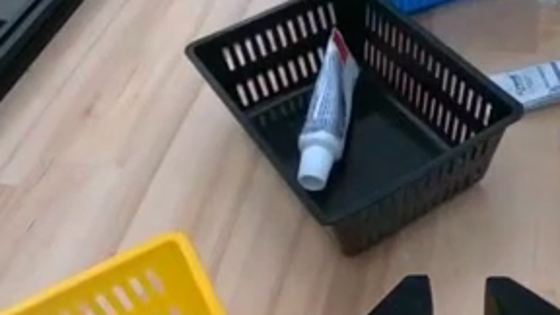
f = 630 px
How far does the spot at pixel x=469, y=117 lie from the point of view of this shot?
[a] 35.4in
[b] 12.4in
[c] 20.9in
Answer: [b] 12.4in
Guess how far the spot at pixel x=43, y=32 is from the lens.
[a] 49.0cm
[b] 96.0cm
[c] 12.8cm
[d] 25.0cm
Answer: [a] 49.0cm
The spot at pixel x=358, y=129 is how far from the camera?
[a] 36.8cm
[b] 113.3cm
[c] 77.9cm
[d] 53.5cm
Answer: [a] 36.8cm
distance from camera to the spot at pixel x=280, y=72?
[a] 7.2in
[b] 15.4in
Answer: [b] 15.4in
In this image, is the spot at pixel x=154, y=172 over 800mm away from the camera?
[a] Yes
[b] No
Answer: [b] No
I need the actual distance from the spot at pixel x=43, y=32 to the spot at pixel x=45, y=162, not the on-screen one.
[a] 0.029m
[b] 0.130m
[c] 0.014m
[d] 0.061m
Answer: [b] 0.130m
